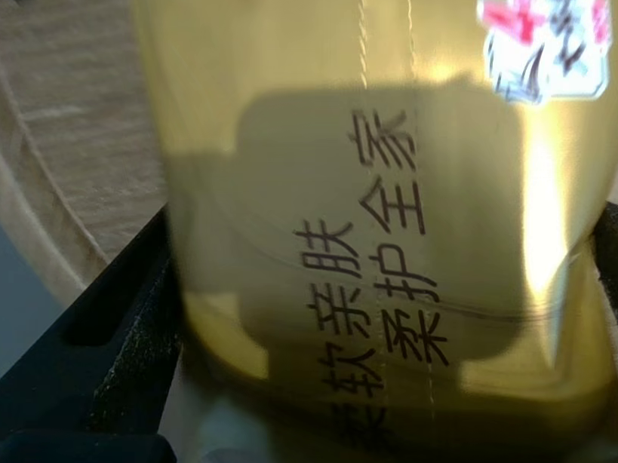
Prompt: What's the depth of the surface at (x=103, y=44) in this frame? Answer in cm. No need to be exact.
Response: 17 centimeters, roughly.

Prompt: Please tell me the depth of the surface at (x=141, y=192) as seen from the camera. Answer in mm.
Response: Roughly 175 millimeters.

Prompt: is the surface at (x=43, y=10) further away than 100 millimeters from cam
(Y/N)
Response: Y.

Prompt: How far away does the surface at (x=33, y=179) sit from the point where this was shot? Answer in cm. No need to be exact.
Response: It's roughly 18 centimeters from the lens.

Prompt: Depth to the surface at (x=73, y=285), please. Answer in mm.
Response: It's roughly 175 millimeters from the lens.

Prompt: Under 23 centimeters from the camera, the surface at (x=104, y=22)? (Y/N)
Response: Y.

